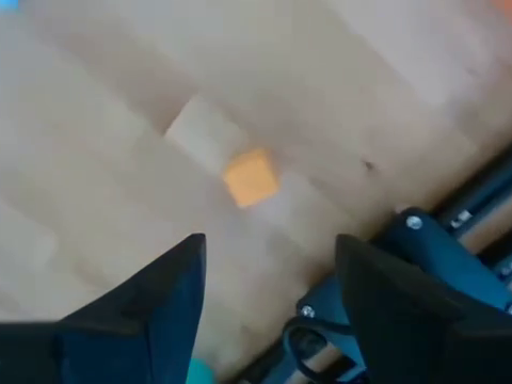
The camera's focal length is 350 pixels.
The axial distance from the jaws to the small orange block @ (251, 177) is 13.7 centimeters.
